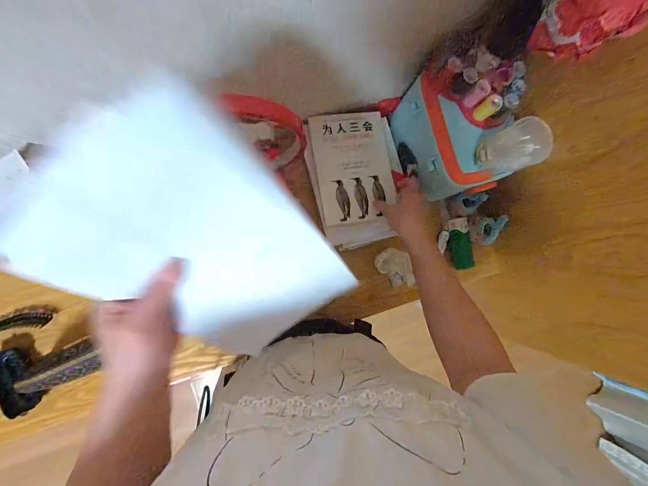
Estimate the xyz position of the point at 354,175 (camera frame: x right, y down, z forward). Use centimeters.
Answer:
(5.9, -12.8, 54.1)

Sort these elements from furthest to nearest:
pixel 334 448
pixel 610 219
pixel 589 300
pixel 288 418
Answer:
pixel 589 300
pixel 610 219
pixel 288 418
pixel 334 448

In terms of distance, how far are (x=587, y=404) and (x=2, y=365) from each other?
0.991 meters

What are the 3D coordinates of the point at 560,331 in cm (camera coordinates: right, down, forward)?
(42.9, 16.1, 51.5)

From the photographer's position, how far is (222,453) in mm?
217

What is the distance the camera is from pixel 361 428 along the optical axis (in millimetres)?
232

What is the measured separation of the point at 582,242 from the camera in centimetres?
43.9

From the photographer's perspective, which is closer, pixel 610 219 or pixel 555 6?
pixel 555 6

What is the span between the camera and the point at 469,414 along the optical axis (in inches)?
9.99

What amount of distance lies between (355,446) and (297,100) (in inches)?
20.72

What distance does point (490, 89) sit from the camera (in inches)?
16.66

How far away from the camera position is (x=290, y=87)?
1.688 ft

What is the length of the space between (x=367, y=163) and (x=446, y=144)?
145mm

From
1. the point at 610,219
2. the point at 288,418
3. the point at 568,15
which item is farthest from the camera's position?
the point at 610,219

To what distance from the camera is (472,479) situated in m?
0.199

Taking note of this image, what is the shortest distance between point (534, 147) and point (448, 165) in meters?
0.115

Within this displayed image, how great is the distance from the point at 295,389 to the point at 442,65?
0.491 metres

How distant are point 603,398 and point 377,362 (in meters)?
0.407

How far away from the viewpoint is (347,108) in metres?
0.547

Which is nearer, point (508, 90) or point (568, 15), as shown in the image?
point (568, 15)

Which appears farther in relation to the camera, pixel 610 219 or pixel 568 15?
pixel 610 219

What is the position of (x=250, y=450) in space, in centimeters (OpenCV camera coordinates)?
(-5.7, 16.0, 22.0)

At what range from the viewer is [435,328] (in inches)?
16.59
